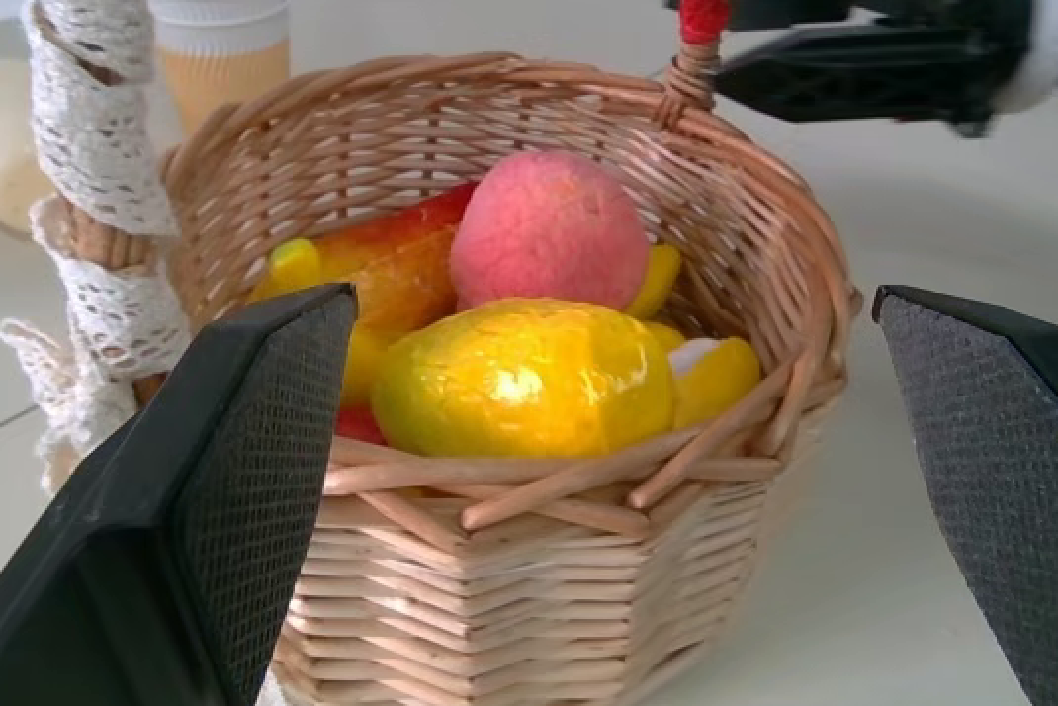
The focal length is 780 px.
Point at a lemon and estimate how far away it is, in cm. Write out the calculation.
Position in the image: (513, 376)
Opposite edges: (378, 377), (671, 377)
Size in the image = 671 − 378 = 293 px
True size ≈ 6.8 cm
Distance from the camera = focal length × true size ÷ size in the image = 780 × 6.8 ÷ 293 = 18.1 cm
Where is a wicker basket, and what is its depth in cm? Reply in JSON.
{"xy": [473, 590], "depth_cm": 15.4}
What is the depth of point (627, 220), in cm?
23.7
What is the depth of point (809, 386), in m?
0.16
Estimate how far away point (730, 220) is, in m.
0.27
